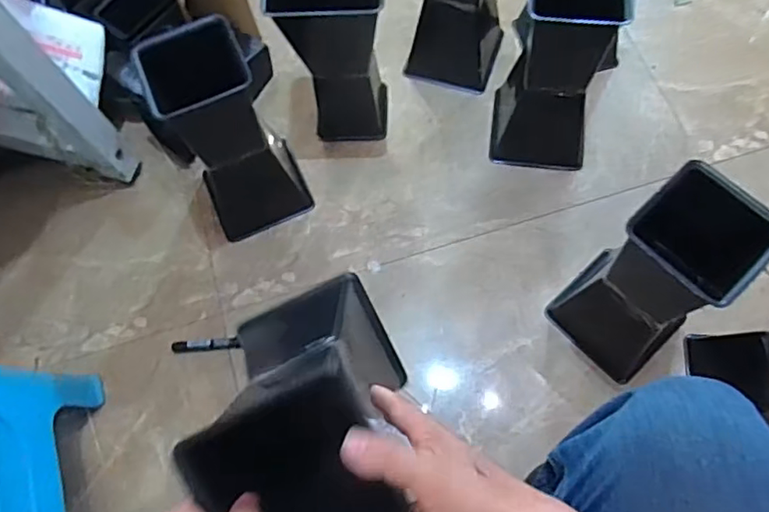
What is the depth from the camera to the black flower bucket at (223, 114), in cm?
80.6
